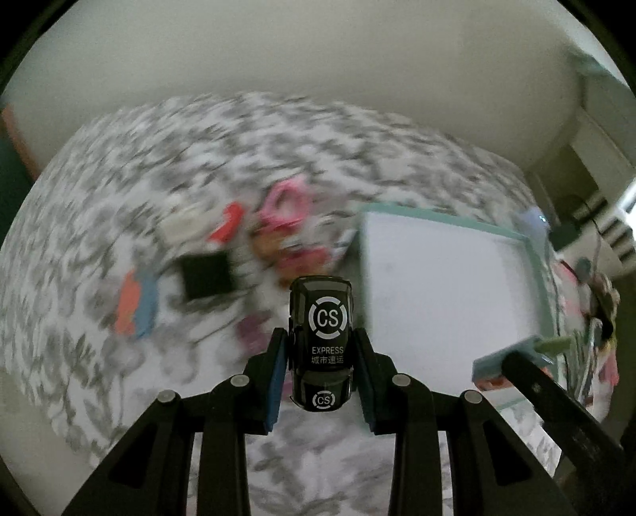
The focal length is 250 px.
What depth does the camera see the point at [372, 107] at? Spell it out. Forty-four centimetres.
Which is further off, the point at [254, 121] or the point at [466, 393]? The point at [254, 121].
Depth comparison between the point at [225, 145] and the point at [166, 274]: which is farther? The point at [225, 145].
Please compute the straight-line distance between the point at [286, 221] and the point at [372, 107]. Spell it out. Thirty-nine centimetres.
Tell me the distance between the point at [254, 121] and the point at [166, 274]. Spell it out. Thirty centimetres.
